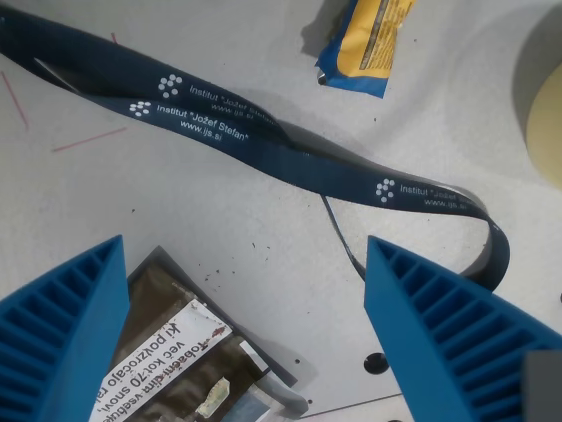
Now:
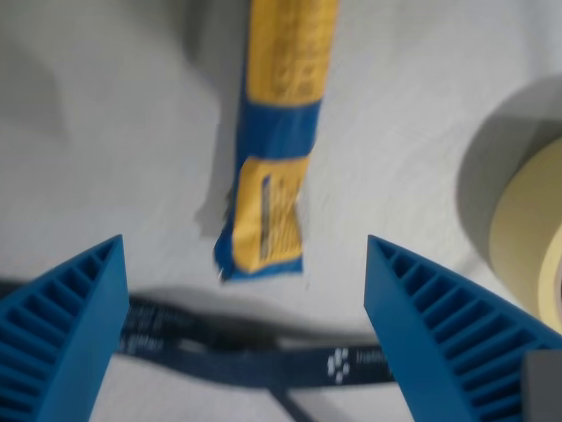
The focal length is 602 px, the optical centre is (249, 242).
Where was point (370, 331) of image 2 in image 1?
[413, 173]
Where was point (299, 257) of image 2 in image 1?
[385, 81]
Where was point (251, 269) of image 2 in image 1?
[350, 74]
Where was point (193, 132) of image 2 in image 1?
out of view
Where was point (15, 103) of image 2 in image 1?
out of view
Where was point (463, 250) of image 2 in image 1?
[508, 113]
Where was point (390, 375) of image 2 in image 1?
[424, 207]
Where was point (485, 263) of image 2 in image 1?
[520, 133]
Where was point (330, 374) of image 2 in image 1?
[378, 194]
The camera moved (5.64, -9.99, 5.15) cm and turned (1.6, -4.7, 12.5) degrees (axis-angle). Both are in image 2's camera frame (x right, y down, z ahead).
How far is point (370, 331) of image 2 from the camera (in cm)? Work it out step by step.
In image 1: (413, 173)
Lens distortion: small
Corrected for the turn = (413, 173) rotated by (-1.6, 4.7, -12.5) degrees = (449, 148)
Shift in y = 148 - 331 = -183 px
Pixels from centre = 148 - 242 = -94 px
Depth = (focal length · move down - pixels from centre · move ahead) / shift = (602 · (-9.99) - (-94) · 5.15) / (-183) = (-6013.98 - (-484.1)) / (-183) = -5529.88 / (-183) = 30.2 cm
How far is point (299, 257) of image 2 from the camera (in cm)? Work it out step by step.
In image 1: (385, 81)
Lens distortion: small
Corrected for the turn = (385, 81) rotated by (-1.6, 4.7, -12.5) degrees = (399, 65)
Shift in y = 65 - 257 = -192 px
Pixels from centre = 65 - 242 = -177 px
Depth = (focal length · move down - pixels from centre · move ahead) / shift = (602 · (-9.99) - (-177) · 5.15) / (-192) = (-6013.98 - (-911.55)) / (-192) = -5102.43 / (-192) = 26.6 cm
